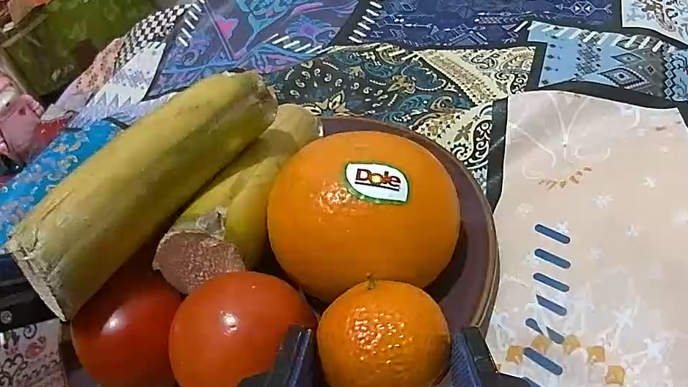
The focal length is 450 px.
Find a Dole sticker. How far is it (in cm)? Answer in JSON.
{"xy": [373, 180], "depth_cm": 13.4}
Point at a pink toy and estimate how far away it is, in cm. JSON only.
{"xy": [12, 111], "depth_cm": 70.0}
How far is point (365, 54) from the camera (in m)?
0.305
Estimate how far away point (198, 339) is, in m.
0.120
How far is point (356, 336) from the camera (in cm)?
11.7
